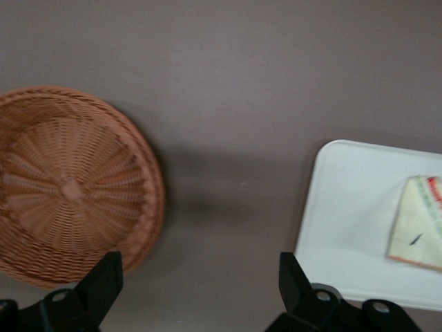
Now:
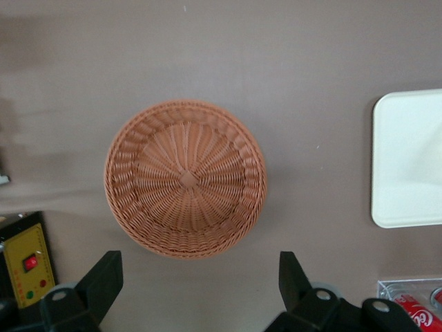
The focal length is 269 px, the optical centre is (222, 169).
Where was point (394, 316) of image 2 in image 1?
on the gripper
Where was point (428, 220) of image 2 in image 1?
[353, 293]
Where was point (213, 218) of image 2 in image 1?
[97, 242]
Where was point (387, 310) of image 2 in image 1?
on the gripper
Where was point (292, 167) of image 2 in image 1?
[207, 200]
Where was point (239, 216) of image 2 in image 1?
[129, 247]
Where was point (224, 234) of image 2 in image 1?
hidden
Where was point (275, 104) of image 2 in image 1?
[199, 119]
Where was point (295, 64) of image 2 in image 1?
[234, 76]
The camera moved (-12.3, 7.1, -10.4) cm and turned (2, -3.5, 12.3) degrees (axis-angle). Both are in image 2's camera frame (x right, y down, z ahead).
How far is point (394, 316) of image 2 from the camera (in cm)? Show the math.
Match in image 1: it moves with the camera, so can't triangulate
Estimated depth ≈ 9.0 cm
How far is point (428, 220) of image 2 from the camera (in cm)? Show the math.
Match in image 1: (353, 293)
Lens distortion: small
With the camera's turn undone = (353, 293) rotated by (-2, 3.5, -12.3) degrees = (402, 275)
Shift in y = 275 - 220 = 55 px
Pixels from centre = 275 - 169 = 106 px
Depth = (focal length · move down - pixels from centre · move ahead) / shift = (269 · 7.1 - 106 · (-10.4)) / 55 = (1909.9 - (-1102.4)) / 55 = 3012.3 / 55 = 54.8 cm
